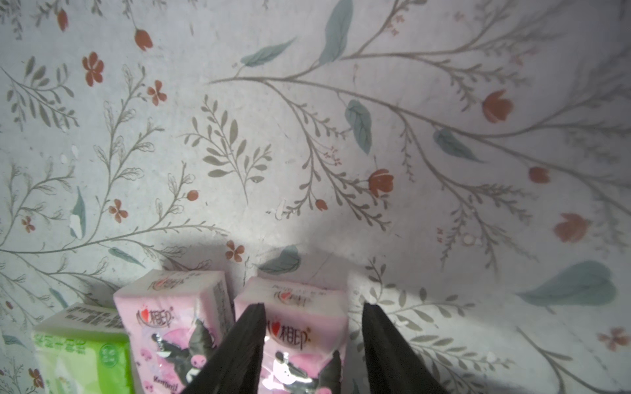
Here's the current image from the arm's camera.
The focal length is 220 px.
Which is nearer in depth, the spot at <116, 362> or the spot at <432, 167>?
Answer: the spot at <432, 167>
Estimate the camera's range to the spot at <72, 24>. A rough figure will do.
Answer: 13 centimetres
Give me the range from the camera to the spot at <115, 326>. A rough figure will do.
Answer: 13 centimetres
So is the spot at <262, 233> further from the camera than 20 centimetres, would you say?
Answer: no
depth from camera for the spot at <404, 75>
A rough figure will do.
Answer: 10 centimetres
